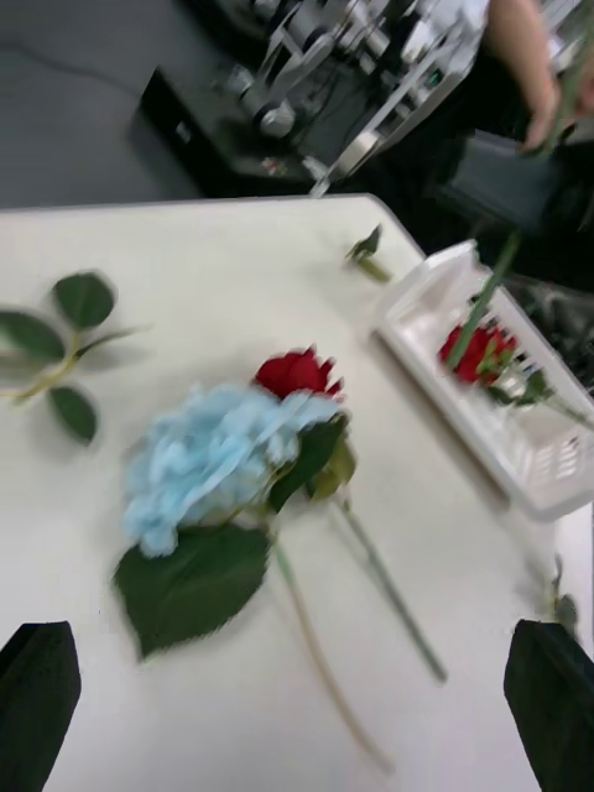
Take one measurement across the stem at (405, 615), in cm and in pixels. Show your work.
Actual size ≈ 17.7 cm
Edge pixels: (338, 499), (444, 682)
Size in the image = √((444 − 338)² + (682 − 499)²) = 211 px
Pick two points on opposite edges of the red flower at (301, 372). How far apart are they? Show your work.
Actual size ≈ 6.5 cm
Edge pixels: (256, 375), (330, 371)
Size in the image = √((330 − 256)² + (375 − 371)²) = 74 px
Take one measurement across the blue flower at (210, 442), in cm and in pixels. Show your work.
Actual size ≈ 8.5 cm
Edge pixels: (183, 406), (258, 503)
Size in the image = √((258 − 183)² + (503 − 406)²) = 123 px
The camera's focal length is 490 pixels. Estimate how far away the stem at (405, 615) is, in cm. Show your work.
Depth = focal length × actual size ÷ size in the image = 490 × 17.7 ÷ 211 = 41.1 cm
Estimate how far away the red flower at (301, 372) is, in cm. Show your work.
Depth = focal length × actual size ÷ size in the image = 490 × 6.5 ÷ 74 = 43.0 cm
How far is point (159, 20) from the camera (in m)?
2.731
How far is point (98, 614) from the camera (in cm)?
26.9
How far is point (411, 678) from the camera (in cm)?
38.8
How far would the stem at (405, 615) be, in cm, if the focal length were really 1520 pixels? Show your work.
Depth = focal length × actual size ÷ size in the image = 1520 × 17.7 ÷ 211 = 127.5 cm
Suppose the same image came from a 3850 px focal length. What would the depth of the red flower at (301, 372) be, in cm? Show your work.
Depth = focal length × actual size ÷ size in the image = 3850 × 6.5 ÷ 74 = 338.2 cm
